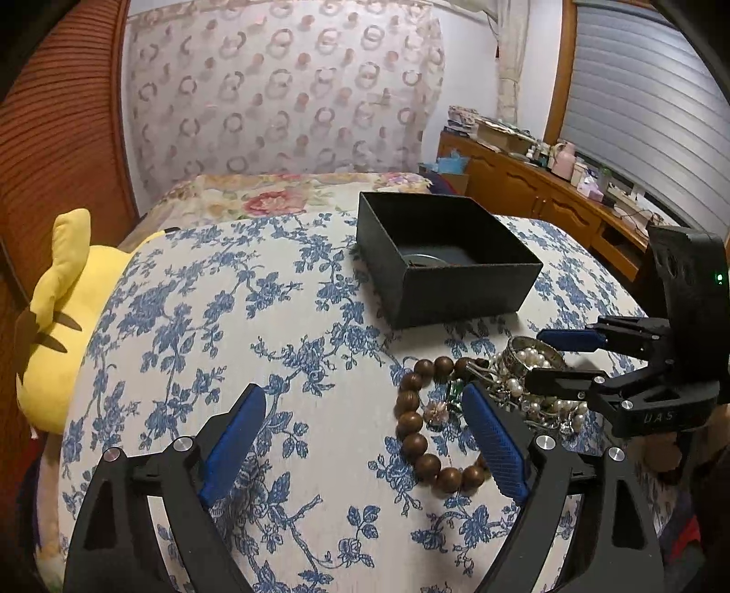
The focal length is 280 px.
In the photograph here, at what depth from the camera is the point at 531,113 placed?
1424mm

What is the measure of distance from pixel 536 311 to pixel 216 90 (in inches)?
83.66

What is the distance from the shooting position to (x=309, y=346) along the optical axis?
0.189 meters

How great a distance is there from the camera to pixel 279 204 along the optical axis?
1015mm

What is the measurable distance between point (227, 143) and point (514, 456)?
7.066ft

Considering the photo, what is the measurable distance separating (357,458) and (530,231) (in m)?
0.421

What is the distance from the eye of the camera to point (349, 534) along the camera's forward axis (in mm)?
106

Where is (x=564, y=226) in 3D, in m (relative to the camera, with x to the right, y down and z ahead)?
(1.033, -0.435, 1.139)

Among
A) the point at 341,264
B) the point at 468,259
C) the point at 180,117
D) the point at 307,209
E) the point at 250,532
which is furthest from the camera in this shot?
the point at 180,117

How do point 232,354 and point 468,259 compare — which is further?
point 468,259

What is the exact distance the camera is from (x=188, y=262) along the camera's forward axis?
246 millimetres

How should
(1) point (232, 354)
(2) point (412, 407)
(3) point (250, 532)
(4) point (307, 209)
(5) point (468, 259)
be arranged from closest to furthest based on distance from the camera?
(3) point (250, 532) → (2) point (412, 407) → (1) point (232, 354) → (5) point (468, 259) → (4) point (307, 209)

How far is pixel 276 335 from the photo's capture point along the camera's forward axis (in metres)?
0.193

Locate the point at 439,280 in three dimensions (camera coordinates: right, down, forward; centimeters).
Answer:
(4.9, -2.0, 18.0)

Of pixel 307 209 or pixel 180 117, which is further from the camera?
pixel 180 117

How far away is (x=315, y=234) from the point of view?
299mm

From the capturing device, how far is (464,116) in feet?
5.608

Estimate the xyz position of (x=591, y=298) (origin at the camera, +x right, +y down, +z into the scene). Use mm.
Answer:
(294, -15, 275)

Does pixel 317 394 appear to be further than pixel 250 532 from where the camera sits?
Yes

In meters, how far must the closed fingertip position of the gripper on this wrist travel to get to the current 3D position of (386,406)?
0.041

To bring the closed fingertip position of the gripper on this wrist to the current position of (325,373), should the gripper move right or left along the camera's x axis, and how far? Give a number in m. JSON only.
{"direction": "left", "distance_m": 0.025}

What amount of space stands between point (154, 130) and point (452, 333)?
224.0 centimetres

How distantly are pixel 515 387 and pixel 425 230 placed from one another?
192 mm

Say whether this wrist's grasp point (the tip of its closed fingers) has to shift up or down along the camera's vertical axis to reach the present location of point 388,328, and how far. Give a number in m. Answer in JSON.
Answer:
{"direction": "up", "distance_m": 0.021}

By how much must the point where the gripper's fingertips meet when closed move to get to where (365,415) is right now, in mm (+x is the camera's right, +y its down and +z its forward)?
(1, 27, 26)

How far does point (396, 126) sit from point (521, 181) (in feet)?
3.414

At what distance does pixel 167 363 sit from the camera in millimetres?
162
